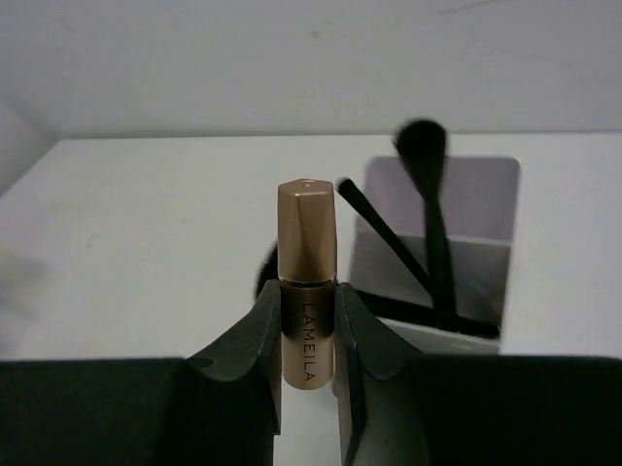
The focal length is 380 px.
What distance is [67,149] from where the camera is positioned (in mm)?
785

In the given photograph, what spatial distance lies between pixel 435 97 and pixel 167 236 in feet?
1.205

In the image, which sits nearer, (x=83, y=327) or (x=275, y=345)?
(x=275, y=345)

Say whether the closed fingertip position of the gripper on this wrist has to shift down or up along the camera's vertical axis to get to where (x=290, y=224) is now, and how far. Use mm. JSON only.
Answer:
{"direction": "up", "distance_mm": 26}

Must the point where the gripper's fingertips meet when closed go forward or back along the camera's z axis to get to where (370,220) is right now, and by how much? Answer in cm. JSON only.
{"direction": "forward", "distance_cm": 8.5}

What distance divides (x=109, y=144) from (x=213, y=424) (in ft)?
2.660

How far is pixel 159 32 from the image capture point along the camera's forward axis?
49.2 cm

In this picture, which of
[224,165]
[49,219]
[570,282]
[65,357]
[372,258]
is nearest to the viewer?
[372,258]

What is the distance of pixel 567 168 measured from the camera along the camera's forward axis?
14.42 inches

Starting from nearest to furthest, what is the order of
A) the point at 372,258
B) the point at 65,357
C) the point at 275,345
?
the point at 275,345
the point at 372,258
the point at 65,357

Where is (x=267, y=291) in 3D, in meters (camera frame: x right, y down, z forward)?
(-0.018, 0.019, 0.134)

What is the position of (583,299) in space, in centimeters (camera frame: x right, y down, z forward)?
(20.3, 4.7, 28.8)

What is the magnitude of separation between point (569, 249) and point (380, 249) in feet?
0.602

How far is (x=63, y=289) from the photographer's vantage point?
0.497 m

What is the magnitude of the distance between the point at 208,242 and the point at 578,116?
42.0 cm

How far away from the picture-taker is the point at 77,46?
0.572m

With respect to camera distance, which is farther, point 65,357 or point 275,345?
point 65,357

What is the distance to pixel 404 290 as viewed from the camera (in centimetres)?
25.6

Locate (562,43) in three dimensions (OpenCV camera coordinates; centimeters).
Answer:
(21.3, -17.0, 33.0)

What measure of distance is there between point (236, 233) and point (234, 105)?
0.205 metres

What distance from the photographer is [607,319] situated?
0.274m

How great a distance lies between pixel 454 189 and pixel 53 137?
35.84 inches

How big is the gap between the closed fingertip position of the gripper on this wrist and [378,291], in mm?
114

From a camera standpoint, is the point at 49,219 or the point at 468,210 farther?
the point at 49,219

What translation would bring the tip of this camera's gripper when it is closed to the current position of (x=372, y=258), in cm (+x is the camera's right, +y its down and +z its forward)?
(3.8, -0.8, 10.1)

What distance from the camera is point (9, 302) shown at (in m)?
0.516

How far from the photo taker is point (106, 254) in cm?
51.3
